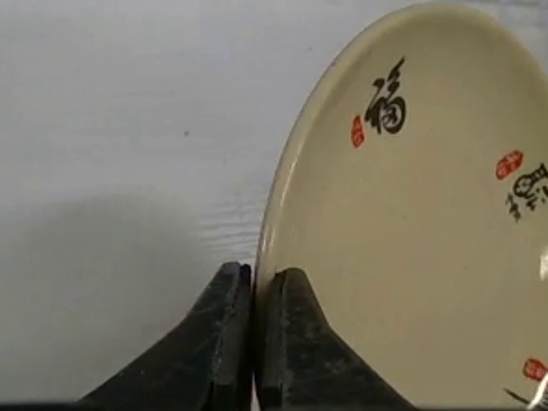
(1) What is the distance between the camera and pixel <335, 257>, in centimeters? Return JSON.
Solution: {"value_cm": 17.0}
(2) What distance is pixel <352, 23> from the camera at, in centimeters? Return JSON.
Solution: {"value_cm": 37.4}
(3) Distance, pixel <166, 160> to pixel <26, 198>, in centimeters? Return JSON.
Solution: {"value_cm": 5.9}
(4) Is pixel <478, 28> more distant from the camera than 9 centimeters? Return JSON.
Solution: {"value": true}
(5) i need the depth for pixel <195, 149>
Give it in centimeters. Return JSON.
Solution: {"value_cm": 31.6}
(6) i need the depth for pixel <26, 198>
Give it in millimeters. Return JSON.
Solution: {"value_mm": 277}
